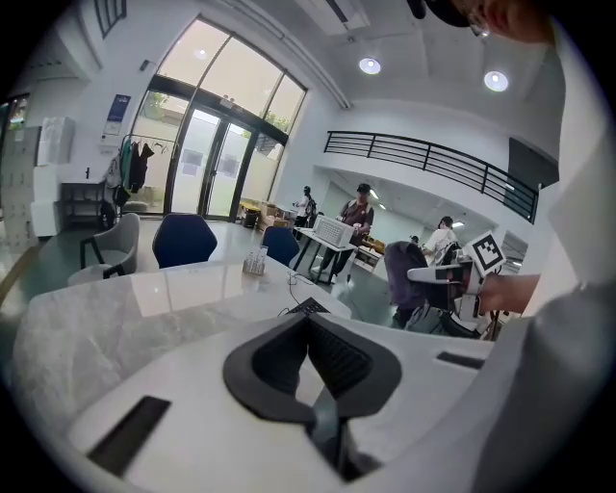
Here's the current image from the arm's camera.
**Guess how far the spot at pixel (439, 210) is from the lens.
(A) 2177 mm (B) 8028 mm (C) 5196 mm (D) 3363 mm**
D

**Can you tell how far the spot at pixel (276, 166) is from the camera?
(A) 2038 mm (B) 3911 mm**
B

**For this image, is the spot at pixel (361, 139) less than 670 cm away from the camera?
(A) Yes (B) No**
A

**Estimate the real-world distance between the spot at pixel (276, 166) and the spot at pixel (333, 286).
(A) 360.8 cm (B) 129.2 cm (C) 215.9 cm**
A

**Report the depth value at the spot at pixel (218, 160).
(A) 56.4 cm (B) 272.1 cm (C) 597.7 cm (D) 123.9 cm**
B

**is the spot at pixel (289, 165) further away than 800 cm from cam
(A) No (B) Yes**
A

